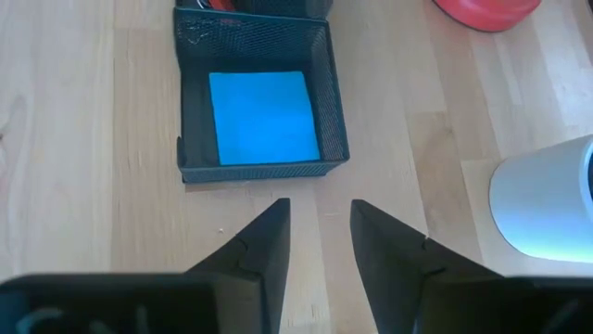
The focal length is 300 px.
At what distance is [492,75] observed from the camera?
0.310m

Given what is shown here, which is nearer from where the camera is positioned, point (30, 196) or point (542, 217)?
point (30, 196)

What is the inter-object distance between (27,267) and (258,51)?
0.210 m

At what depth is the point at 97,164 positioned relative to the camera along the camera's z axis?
20.6 cm

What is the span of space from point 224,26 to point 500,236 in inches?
11.29

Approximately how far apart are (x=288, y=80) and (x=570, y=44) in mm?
348

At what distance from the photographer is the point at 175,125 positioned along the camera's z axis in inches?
8.83

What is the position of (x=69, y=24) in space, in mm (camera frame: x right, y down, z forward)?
(-169, -107, 223)

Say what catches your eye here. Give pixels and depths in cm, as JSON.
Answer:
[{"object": "white pot", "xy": [548, 209], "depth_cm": 22.4}]

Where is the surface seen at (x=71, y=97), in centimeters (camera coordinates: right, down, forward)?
(-15.9, -5.0, 21.2)

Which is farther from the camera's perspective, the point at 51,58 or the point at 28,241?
the point at 51,58

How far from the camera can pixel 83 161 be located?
20.5 cm

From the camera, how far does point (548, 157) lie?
0.236m

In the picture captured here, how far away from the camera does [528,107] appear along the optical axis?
311 mm

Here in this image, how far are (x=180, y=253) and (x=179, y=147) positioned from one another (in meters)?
0.072

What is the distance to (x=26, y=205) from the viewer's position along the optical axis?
19.1cm

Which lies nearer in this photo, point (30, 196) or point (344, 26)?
point (30, 196)

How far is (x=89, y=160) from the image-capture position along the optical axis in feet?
0.674
